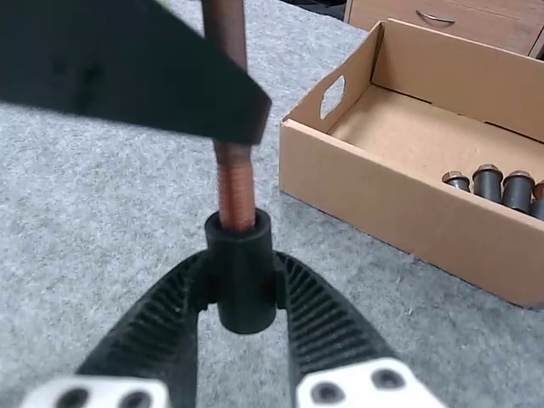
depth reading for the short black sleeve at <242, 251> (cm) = 11.0
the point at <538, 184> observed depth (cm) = 29.3
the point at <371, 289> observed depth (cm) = 24.2
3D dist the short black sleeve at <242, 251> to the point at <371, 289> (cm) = 15.4
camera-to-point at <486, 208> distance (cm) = 20.2
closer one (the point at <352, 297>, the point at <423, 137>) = point at <352, 297>
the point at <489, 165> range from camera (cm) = 29.7
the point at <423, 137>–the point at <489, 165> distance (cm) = 6.3
